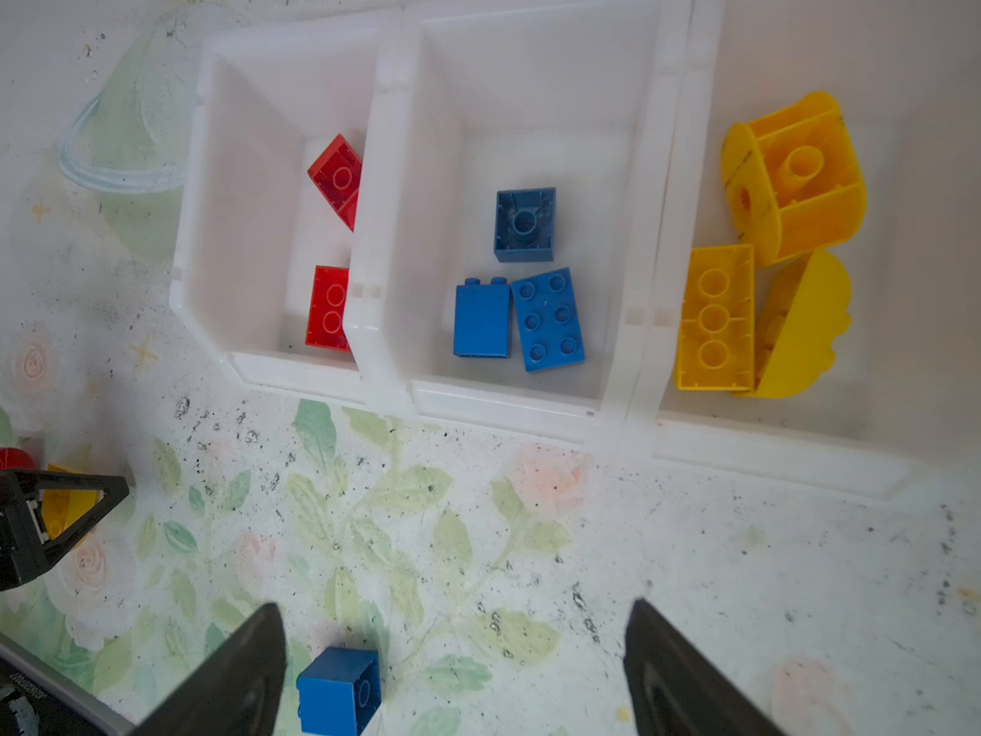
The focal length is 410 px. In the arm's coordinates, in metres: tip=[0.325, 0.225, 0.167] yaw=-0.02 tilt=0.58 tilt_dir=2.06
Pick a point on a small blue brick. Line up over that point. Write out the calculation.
Small blue brick: pixel (524, 221)
Where the gripper would land: (537, 487)
Gap right in the image ≈ -0.005 m
Gap up in the image ≈ 0.140 m
Image right, in the arm's axes = (cos(yaw), sin(yaw)) = (cos(-0.02), sin(-0.02)) = (1.000, -0.020)
Image up, in the arm's axes = (-sin(yaw), cos(yaw)) = (0.020, 1.000)
Move = gap right × image right + gap up × image up = -0.005 × (1.000, -0.020) + 0.140 × (0.020, 1.000) = (-0.002, 0.140) m
Target = tip + move = (0.325, 0.225) + (-0.002, 0.140) = (0.323, 0.365) m
Distance to move = √((-0.002)² + 0.140²) = 0.140 m
Lined up already (within 0.02 m)? 0.140 ≥ 0.02, so no
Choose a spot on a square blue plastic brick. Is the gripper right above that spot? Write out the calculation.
Square blue plastic brick: pixel (340, 693)
Where the gripper would land: (537, 487)
Gap right in the image ≈ -0.111 m
Gap up in the image ≈ -0.113 m
Image right, in the arm's axes = (cos(yaw), sin(yaw)) = (cos(-0.02), sin(-0.02)) = (1.000, -0.020)
Image up, in the arm's axes = (-sin(yaw), cos(yaw)) = (0.020, 1.000)
Move = gap right × image right + gap up × image up = -0.111 × (1.000, -0.020) + (-0.113) × (0.020, 1.000) = (-0.113, -0.111) m
Target = tip + move = (0.325, 0.225) + (-0.113, -0.111) = (0.212, 0.114) m
Distance to move = √((-0.113)² + (-0.111)²) = 0.158 m
Lined up (within 0.02 m)? 0.158 ≥ 0.02, so no
